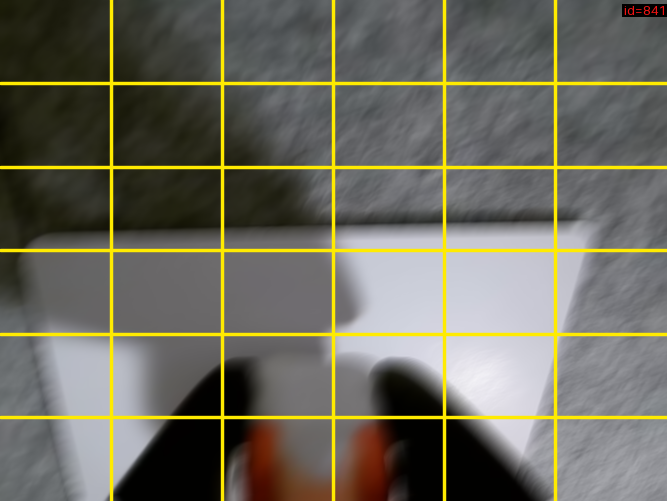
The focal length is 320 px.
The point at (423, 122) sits 0.102 m from the camera.
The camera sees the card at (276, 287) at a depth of 0.107 m.
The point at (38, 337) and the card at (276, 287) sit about 0.081 m from each other.
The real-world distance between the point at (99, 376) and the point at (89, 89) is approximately 0.093 m.
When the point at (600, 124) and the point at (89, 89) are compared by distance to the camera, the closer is the point at (89, 89).
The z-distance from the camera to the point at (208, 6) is 0.081 m.
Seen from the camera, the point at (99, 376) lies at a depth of 0.104 m.
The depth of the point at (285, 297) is 0.109 m.
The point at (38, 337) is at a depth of 0.097 m.
